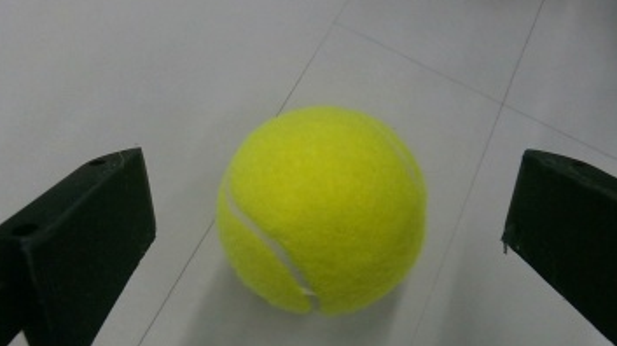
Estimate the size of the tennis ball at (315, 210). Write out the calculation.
True size ≈ 5.9 cm
Opposite edges: (217, 210), (423, 210)
Apparent size = 423 − 217 = 206 px
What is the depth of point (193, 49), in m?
0.177
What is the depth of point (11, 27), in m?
0.171
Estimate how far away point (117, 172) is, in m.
0.079
